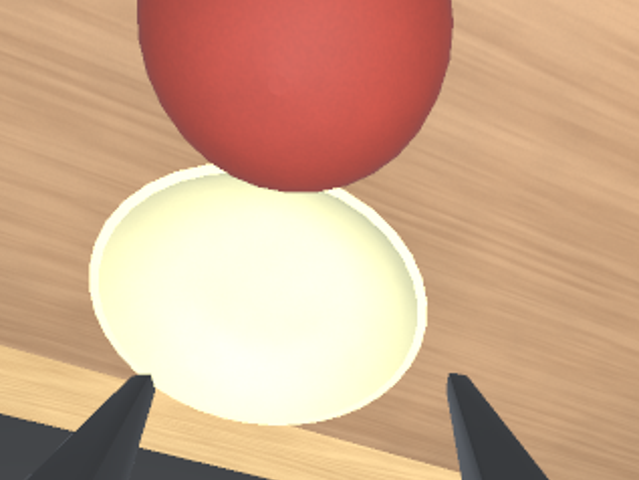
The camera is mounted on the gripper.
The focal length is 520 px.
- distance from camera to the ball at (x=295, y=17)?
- about 3.5 inches
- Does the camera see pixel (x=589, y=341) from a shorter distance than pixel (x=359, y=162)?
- nope
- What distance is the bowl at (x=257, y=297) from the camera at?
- about 7.8 inches
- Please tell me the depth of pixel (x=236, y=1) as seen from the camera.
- about 3.5 inches
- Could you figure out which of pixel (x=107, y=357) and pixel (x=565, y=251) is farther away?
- pixel (x=107, y=357)
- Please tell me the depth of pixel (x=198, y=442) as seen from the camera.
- about 10.1 inches
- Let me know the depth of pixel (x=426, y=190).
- about 6.9 inches
